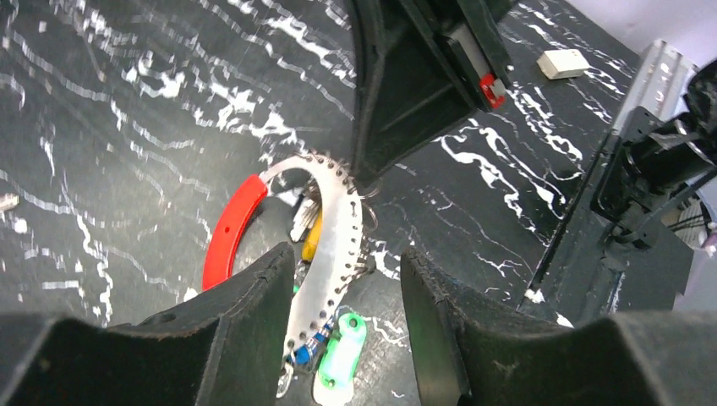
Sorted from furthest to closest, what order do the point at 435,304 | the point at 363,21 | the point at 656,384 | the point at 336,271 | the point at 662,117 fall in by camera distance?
the point at 662,117 > the point at 336,271 > the point at 363,21 > the point at 435,304 > the point at 656,384

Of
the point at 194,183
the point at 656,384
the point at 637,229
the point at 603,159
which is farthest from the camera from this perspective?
the point at 603,159

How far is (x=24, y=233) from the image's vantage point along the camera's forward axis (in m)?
0.212

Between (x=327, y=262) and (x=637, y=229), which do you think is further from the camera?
(x=637, y=229)

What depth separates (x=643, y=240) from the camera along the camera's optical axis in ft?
1.143

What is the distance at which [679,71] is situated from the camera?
1.760 ft

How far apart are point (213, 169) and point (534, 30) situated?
443 millimetres

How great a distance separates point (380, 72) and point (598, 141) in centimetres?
34.5

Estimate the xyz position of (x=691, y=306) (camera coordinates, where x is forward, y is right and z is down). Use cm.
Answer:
(33.9, 31.8, 9.4)

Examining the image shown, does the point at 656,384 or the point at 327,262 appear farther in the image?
the point at 327,262

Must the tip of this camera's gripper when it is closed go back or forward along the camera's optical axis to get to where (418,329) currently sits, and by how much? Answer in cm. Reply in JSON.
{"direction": "back", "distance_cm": 4.2}

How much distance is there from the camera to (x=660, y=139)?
0.359 metres

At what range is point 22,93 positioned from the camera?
24.7cm

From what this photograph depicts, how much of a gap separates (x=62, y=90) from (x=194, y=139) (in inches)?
3.80

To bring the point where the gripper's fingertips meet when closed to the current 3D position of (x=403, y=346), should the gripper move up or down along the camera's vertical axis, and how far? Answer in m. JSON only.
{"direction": "down", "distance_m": 0.077}

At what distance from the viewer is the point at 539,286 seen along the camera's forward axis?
12.01 inches

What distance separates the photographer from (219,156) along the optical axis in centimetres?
26.8

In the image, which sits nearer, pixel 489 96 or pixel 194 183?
pixel 489 96

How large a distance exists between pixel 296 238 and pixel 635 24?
2.040 feet

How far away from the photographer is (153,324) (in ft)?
0.223

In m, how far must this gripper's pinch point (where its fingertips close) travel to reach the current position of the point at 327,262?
0.074

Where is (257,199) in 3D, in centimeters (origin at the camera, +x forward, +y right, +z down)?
(24.2, -6.2, -0.5)

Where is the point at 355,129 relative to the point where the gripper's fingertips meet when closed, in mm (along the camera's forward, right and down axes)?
(66, 5, -63)

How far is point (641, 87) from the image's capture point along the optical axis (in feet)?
1.598

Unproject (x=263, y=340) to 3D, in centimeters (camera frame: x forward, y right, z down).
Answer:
(9.6, -2.3, 3.5)

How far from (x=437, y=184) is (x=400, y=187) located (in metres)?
0.036

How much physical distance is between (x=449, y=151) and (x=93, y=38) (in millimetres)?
306
